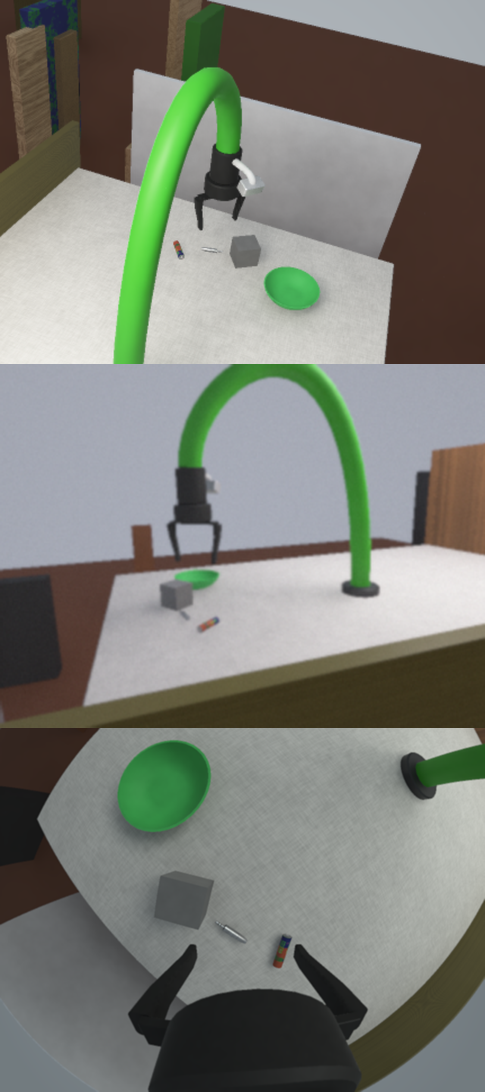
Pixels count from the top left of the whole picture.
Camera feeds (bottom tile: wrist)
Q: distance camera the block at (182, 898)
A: 202 mm
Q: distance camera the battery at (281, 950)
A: 266 mm
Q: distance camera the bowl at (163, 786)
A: 207 mm
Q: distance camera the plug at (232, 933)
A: 261 mm
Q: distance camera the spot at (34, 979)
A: 290 mm
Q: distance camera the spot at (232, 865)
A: 245 mm
